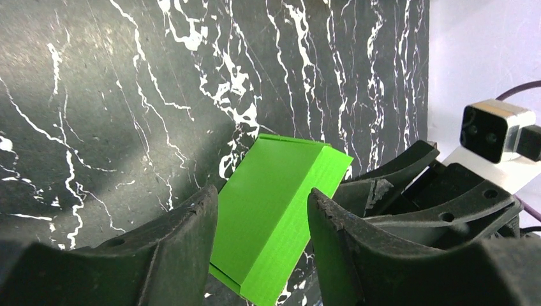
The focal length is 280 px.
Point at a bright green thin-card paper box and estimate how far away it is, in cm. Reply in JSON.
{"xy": [288, 165], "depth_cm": 22.3}
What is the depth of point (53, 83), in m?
0.157
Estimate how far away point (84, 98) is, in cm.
16.9
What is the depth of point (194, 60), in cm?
21.5
